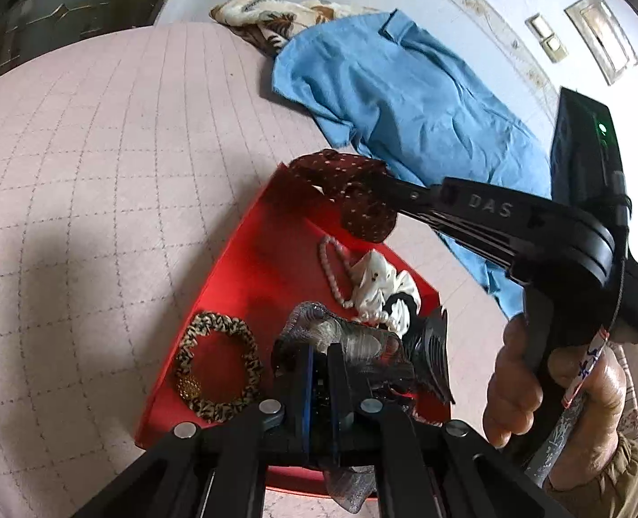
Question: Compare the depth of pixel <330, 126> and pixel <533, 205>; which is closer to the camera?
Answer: pixel <533, 205>

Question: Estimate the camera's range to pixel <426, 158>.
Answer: 49.3cm

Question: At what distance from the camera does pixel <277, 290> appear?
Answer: 19.9cm

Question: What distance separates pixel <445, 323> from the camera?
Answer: 26.3cm

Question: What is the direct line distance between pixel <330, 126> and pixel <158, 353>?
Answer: 41.7cm

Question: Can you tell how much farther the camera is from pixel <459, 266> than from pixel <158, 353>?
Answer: 40.8cm

